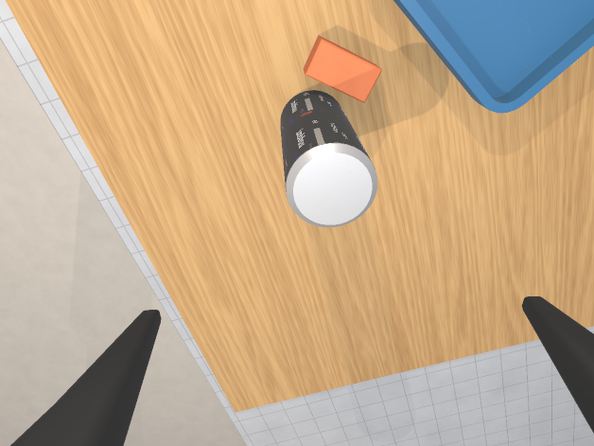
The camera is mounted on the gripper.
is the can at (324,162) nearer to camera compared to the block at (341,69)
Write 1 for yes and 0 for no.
1
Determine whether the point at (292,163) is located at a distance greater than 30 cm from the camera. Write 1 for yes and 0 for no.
0
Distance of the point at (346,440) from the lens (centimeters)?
about 58.3 cm
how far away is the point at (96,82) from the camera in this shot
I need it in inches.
about 13.3 in
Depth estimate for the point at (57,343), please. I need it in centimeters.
about 164.5 cm
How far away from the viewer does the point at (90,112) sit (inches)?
about 13.7 in
